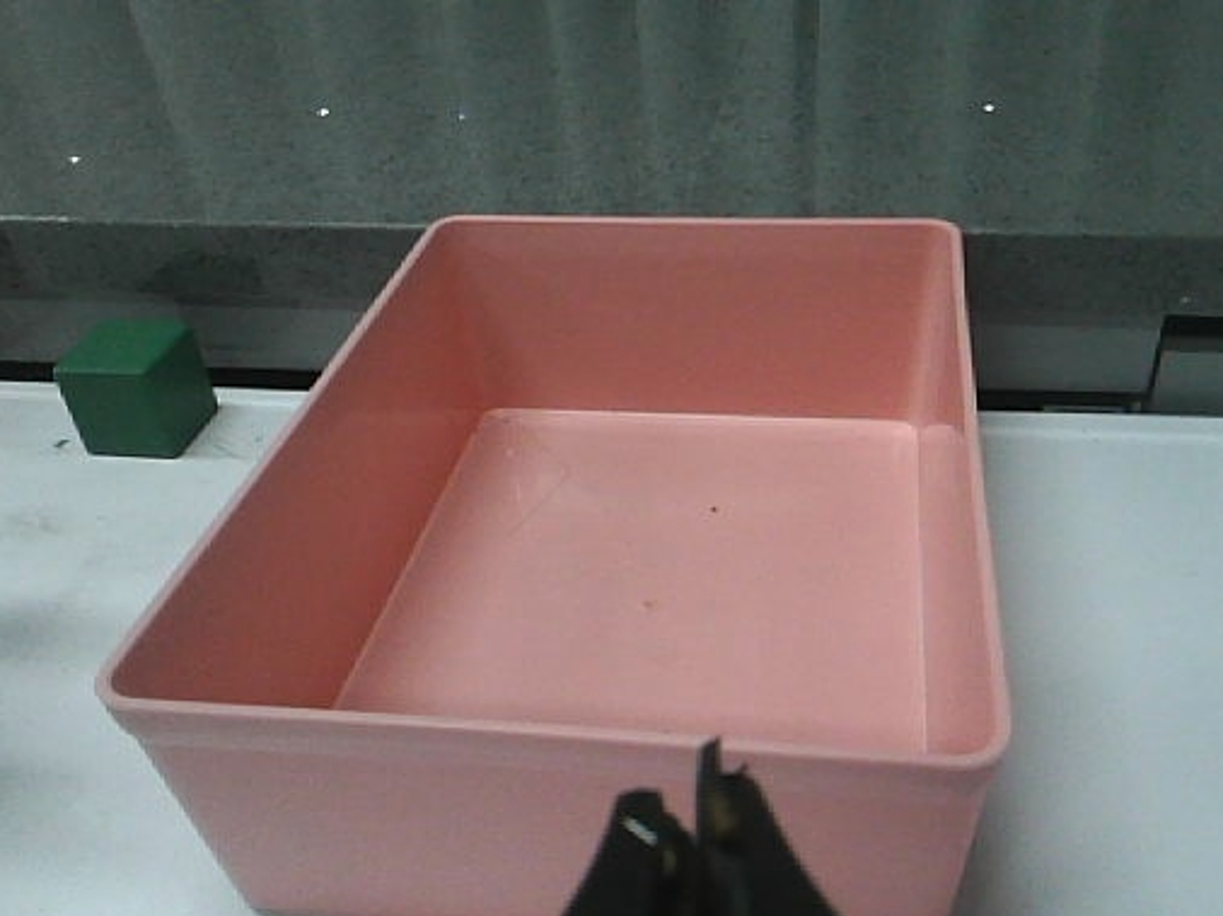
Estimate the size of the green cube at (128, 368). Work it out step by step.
Actual size: about 7.4 cm
Endpoints: (111, 319), (160, 455)
Apparent size = sqrt((160 - 111)^2 + (455 - 319)^2) = 145 px
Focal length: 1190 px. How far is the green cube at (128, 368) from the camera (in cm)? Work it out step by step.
Distance from the camera = focal length * actual size / apparent size = 1190 * 7.4 / 145 = 60.7 cm
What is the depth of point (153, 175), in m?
0.637
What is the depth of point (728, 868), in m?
0.095
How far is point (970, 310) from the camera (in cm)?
55.9
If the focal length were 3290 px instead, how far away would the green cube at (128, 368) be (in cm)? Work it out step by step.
Distance from the camera = focal length * actual size / apparent size = 3290 * 7.4 / 145 = 167.9 cm
